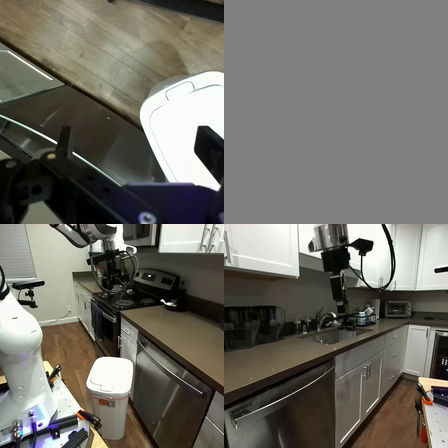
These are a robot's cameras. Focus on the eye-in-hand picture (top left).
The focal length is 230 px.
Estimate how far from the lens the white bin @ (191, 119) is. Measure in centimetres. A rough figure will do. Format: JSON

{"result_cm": 75}

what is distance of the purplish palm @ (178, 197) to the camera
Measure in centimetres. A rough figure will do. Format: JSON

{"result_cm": 9}

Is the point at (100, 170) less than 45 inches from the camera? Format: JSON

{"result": true}

